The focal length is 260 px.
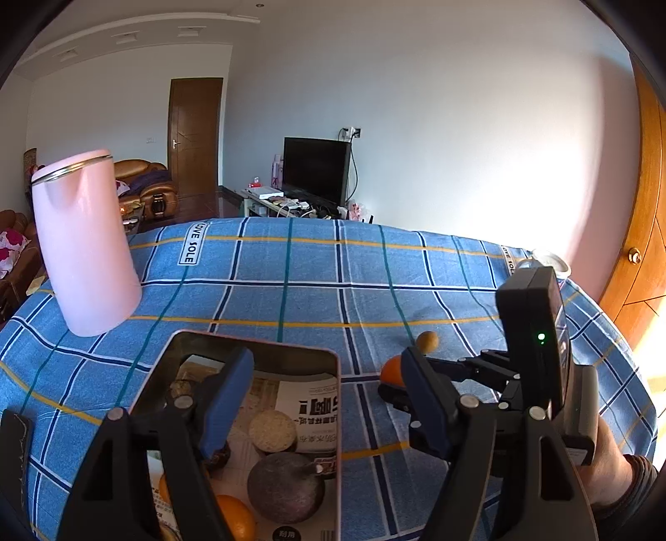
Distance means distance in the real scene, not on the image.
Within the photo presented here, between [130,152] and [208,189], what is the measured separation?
155.9 cm

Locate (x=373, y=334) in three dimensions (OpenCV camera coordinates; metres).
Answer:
(0.055, 0.058, 0.288)

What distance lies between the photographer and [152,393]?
15.2cm

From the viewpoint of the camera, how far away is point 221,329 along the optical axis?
0.868ft

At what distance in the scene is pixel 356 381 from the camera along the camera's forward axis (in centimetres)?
22.9

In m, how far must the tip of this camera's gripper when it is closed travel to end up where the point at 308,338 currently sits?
0.143

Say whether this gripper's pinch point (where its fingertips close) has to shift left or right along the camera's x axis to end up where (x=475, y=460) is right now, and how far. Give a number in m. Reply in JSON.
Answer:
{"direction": "right", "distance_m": 0.040}

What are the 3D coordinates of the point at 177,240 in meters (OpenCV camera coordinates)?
(-0.238, -0.071, 0.356)

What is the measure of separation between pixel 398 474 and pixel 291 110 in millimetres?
2531

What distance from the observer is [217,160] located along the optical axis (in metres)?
3.634

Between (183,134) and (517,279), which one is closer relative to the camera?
(517,279)

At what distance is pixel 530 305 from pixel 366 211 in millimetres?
1614

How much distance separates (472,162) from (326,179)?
3.143 feet

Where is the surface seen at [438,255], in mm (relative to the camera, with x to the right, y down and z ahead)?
(199, -52, 418)

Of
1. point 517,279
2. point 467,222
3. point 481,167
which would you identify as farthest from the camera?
point 467,222

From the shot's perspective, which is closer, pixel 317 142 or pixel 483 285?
pixel 483 285

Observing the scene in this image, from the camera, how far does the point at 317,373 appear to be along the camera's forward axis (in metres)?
0.221

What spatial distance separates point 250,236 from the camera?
1.243 feet

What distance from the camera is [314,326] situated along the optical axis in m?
0.289

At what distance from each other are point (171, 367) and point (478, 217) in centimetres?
132.5

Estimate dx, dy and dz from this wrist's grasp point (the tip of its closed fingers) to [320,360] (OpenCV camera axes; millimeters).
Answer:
(-4, 29, 78)

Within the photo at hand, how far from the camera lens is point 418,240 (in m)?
0.424

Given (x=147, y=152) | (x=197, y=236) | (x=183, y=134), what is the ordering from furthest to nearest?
1. (x=183, y=134)
2. (x=147, y=152)
3. (x=197, y=236)

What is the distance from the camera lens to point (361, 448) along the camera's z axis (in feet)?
0.558

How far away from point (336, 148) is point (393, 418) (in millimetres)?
1597

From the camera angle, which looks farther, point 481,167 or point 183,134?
point 183,134

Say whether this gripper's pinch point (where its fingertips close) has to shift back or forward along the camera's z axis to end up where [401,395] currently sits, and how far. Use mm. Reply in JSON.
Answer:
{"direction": "forward", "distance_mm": 49}
